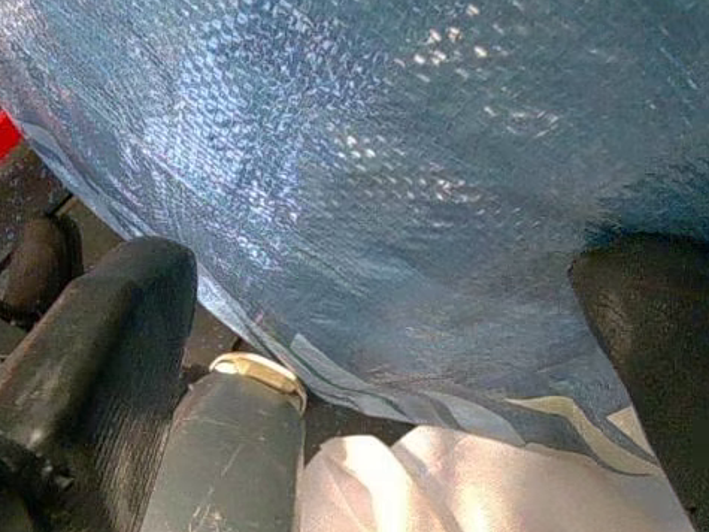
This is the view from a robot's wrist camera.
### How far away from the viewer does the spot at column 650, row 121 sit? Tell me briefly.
It's about 0.077m away.

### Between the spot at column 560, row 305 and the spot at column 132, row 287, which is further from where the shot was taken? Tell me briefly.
I think the spot at column 560, row 305.

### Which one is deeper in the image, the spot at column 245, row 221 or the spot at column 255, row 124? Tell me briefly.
The spot at column 245, row 221 is farther.

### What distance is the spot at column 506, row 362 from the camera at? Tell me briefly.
It's about 0.141m away.

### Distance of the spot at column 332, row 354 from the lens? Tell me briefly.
That's 0.196m.

